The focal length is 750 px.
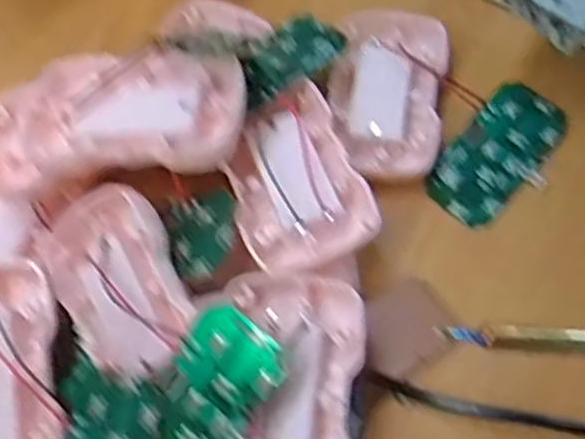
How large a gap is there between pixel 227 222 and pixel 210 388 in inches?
2.53

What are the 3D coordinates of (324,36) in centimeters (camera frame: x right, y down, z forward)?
(1.5, -8.6, 34.9)

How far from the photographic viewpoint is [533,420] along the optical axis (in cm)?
28.5

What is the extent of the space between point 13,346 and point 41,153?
7.7 cm

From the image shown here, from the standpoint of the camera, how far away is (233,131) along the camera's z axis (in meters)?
0.318

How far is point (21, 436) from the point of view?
0.296 meters

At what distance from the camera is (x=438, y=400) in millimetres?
292

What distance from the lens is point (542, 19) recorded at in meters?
0.315

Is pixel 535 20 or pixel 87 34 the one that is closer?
pixel 535 20

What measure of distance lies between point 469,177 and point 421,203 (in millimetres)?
26

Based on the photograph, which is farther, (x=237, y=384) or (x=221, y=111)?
(x=221, y=111)

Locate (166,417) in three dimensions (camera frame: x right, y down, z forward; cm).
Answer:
(-4.6, 7.3, 28.2)

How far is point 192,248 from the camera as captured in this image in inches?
12.03

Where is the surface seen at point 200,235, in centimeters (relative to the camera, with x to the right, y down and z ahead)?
(-3.6, 0.6, 30.6)

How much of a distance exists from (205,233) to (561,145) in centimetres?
17.1

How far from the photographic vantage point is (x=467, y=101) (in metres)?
0.349

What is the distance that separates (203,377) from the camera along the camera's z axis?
0.913 ft

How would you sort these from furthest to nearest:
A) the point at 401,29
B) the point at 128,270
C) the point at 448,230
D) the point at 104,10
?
the point at 104,10, the point at 401,29, the point at 448,230, the point at 128,270

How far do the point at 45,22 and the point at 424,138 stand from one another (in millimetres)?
216

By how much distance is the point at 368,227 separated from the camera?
0.307m

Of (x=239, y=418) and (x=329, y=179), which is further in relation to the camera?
(x=329, y=179)

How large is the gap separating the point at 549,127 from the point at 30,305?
9.52 inches

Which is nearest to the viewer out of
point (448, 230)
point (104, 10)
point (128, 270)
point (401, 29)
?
point (128, 270)
